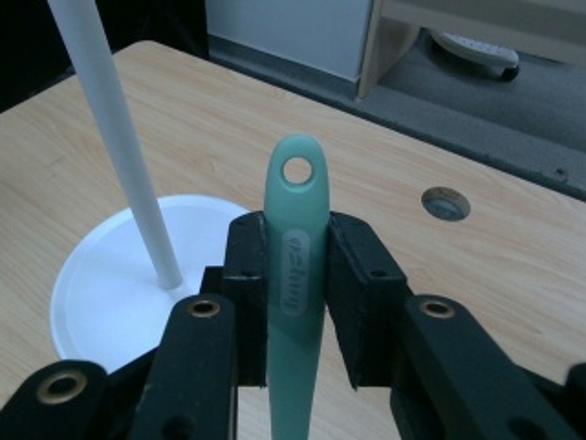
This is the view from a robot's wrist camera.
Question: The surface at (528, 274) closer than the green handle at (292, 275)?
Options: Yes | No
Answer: No

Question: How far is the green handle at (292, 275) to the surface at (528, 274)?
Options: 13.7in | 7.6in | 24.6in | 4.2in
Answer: 13.7in

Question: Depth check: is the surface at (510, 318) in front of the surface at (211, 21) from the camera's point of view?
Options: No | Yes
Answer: Yes

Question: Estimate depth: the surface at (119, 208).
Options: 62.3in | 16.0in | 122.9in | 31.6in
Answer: 16.0in

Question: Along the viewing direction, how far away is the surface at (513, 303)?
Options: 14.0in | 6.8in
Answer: 14.0in

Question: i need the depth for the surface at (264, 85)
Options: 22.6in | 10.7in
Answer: 22.6in

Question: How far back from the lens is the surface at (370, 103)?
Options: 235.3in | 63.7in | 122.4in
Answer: 63.7in

